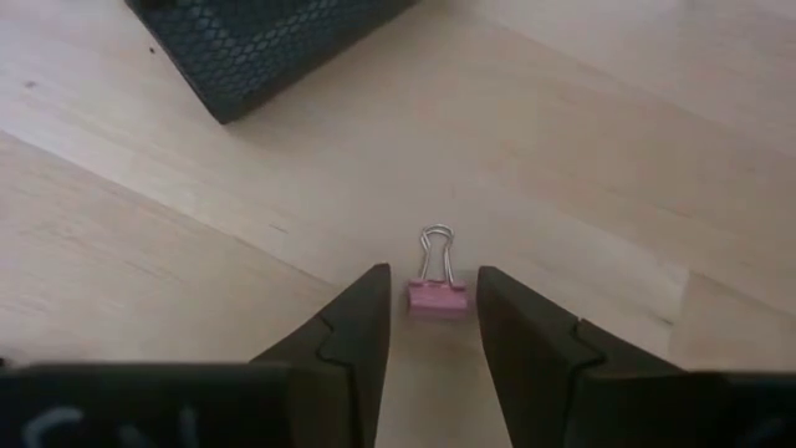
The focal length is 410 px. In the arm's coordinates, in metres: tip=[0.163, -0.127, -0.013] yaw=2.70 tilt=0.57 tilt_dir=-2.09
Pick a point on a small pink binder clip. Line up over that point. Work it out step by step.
Small pink binder clip: at (438, 296)
Where the gripper would land: (435, 291)
Offset right in the image ≈ 0.001 m
Offset up in the image ≈ -0.002 m
Image right, in the arm's axes = (cos(yaw), sin(yaw)) = (cos(2.70), sin(2.70)) = (-0.904, 0.427)
Image up, in the arm's axes = (-sin(yaw), cos(yaw)) = (-0.427, -0.904)
Move = offset right · image right + offset up · image up = 0.001 · (-0.904, 0.427) + (-0.002) · (-0.427, -0.904) = (0.000, 0.002) m
New position = tip + move = (0.163, -0.127) + (0.000, 0.002) = (0.163, -0.125) m
Distance to move = √(0.000² + 0.002²) = 0.002 m
Lined up before moving (within 0.02 m)? 0.002 < 0.02, so yes
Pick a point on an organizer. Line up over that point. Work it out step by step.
Organizer: at (260, 45)
Where the gripper would land: (435, 291)
Offset right in the image ≈ -0.047 m
Offset up in the image ≈ 0.063 m
Image right, in the arm's axes = (cos(yaw), sin(yaw)) = (cos(2.70), sin(2.70)) = (-0.904, 0.427)
Image up, in the arm's axes = (-sin(yaw), cos(yaw)) = (-0.427, -0.904)
Move = offset right · image right + offset up · image up = -0.047 · (-0.904, 0.427) + 0.063 · (-0.427, -0.904) = (0.016, -0.077) m
New position = tip + move = (0.163, -0.127) + (0.016, -0.077) = (0.179, -0.204) m
Distance to move = √(0.016² + (-0.077)²) = 0.079 m
Lined up before moving (within 0.02 m)? 0.079 ≥ 0.02, so no
